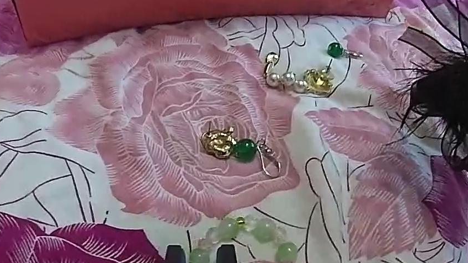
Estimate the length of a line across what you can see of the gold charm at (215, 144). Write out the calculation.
Real size: about 1.6 cm
Edges: (202, 146), (236, 141)
Size in the image = sqrt((236 - 202)^2 + (146 - 141)^2) = 34 px
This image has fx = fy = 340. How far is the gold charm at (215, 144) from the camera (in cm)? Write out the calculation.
Depth = focal length * real size / size in the image = 340 * 1.6 / 34 = 16.0 cm
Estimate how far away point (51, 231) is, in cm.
11.6
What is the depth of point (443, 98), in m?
0.10
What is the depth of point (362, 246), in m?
0.13
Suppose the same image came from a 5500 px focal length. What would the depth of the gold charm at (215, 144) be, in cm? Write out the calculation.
Depth = focal length * real size / size in the image = 5500 * 1.6 / 34 = 258.8 cm
